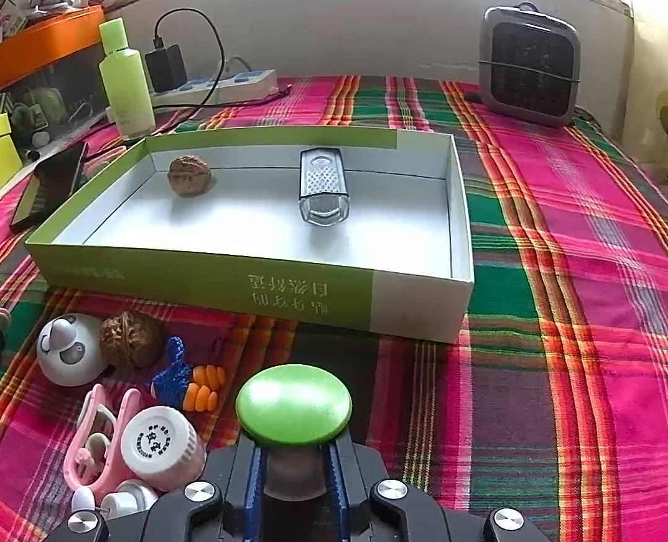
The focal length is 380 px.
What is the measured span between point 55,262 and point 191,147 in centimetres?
14.3

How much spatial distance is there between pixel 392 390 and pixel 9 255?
31.4 cm

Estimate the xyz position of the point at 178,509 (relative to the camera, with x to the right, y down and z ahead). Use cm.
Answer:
(-3.1, 4.8, 6.2)

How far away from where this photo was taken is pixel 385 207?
23.1 centimetres

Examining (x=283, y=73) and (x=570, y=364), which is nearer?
(x=570, y=364)

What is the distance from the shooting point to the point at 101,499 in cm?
9.1

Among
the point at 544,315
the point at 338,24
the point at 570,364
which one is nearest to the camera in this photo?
the point at 570,364

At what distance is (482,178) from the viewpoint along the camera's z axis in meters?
0.26

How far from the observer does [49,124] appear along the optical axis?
48.3 centimetres

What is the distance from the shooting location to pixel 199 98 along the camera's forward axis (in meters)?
0.45

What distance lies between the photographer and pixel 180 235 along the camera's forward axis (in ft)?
0.73

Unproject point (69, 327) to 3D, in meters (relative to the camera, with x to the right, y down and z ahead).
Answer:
(-0.117, 0.022, 0.140)

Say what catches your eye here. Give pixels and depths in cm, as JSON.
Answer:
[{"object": "green-capped knob", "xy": [295, 404], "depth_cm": 10.2}, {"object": "small heater", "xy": [527, 66], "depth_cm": 33.6}, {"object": "open green box", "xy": [230, 277], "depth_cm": 15.5}, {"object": "pink clip", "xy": [93, 444], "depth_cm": 10.9}, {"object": "walnut", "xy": [190, 175], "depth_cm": 24.3}, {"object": "white cap", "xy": [158, 441], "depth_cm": 10.6}]

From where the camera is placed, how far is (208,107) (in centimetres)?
44.2

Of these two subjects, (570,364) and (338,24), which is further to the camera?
(338,24)

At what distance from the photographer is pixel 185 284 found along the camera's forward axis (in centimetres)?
16.5

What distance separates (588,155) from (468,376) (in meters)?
0.32

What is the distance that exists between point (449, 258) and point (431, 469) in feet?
0.36
